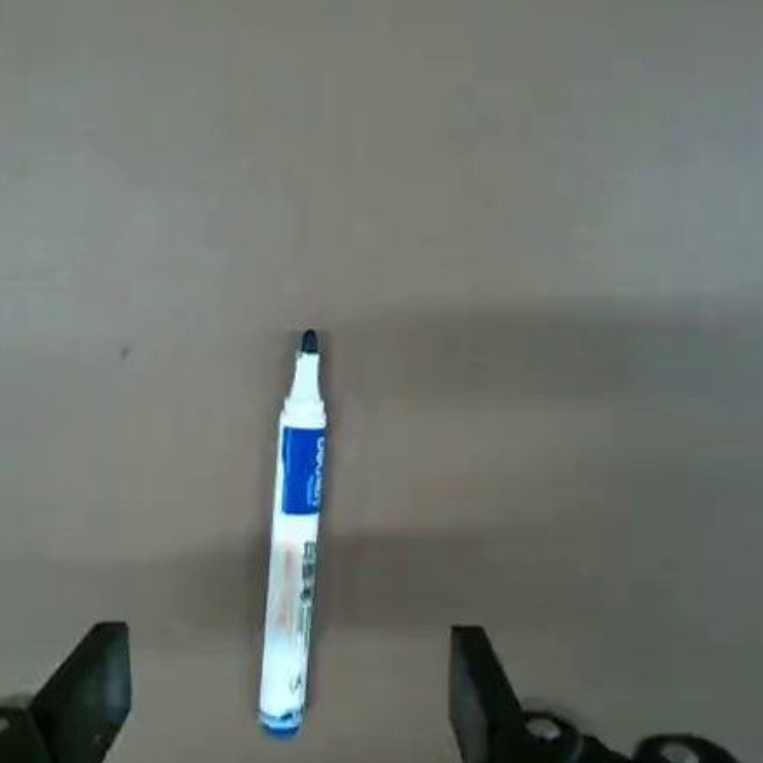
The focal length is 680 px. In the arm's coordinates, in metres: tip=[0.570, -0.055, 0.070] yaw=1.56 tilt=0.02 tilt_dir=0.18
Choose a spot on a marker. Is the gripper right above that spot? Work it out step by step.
Marker: at (299, 461)
Spot straight below the gripper: (304, 556)
Offset right in the image: about -0.001 m
Offset up in the image: about 0.031 m
Image right, in the arm's axes = (cos(yaw), sin(yaw)) = (cos(1.56), sin(1.56)) = (0.011, 1.000)
Image up, in the arm's axes = (-sin(yaw), cos(yaw)) = (-1.000, 0.011)
Move = offset right * image right + offset up * image up = -0.001 * (0.011, 1.000) + 0.031 * (-1.000, 0.011) = (-0.031, -0.001) m
New position = tip + move = (0.570, -0.055) + (-0.031, -0.001) = (0.539, -0.056) m
Length of the move = sqrt((-0.031)^2 + (-0.001)^2) = 0.031 m
Lined up (within 0.02 m)? 0.031 >= 0.02, so no
